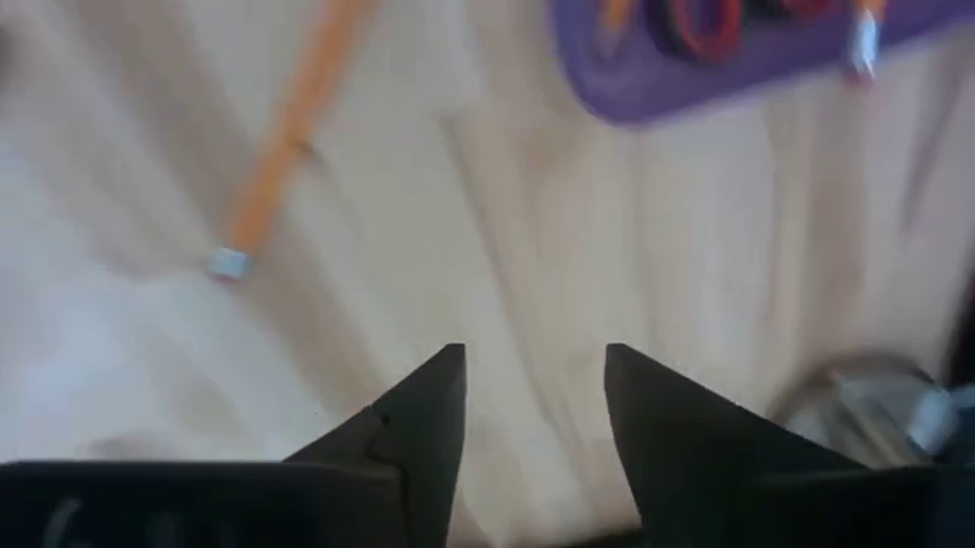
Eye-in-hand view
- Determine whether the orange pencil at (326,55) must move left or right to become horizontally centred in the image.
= right
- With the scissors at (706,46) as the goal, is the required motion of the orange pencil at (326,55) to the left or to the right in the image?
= right
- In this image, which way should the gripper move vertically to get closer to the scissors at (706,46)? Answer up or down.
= up
